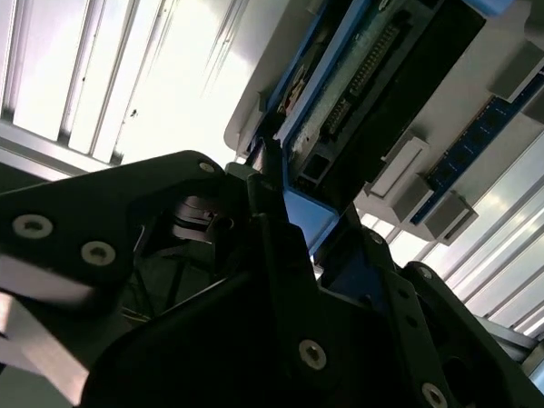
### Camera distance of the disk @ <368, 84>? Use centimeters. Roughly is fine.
10 cm.

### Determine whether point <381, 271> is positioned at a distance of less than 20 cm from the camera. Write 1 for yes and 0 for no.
1

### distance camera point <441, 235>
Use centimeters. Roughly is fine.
29 cm.

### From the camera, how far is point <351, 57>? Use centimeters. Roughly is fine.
11 cm.

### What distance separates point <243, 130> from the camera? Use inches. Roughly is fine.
10 in.

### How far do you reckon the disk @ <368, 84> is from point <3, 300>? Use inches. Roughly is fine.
4 in.

